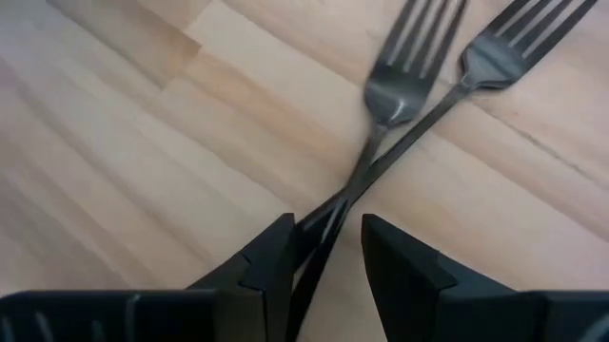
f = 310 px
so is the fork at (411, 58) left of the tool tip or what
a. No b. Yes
a
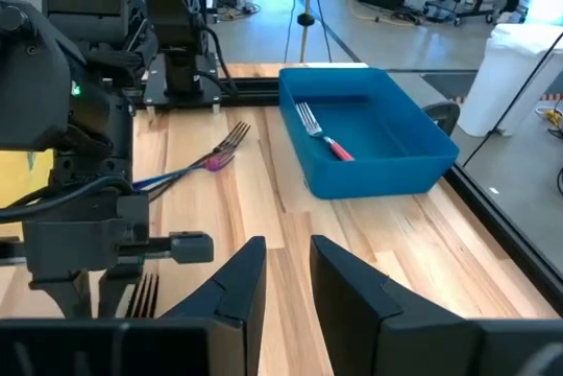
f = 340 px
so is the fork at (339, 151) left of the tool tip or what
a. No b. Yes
a
